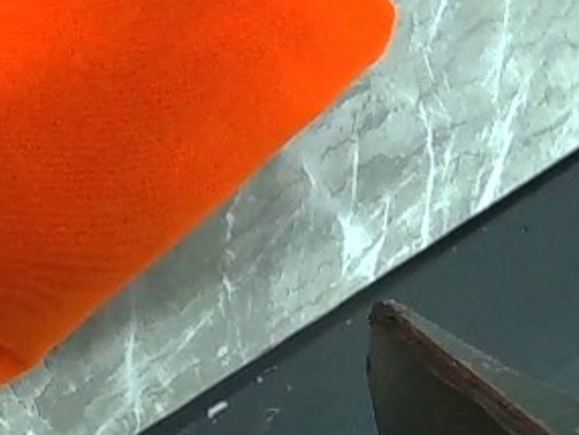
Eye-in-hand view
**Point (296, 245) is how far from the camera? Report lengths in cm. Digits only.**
19.8

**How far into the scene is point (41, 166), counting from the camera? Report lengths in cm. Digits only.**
12.8

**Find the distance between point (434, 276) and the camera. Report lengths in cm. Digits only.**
22.7

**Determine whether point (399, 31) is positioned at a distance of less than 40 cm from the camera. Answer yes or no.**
yes

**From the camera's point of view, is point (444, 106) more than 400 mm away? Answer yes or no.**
no

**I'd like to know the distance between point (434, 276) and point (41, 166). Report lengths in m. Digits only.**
0.130

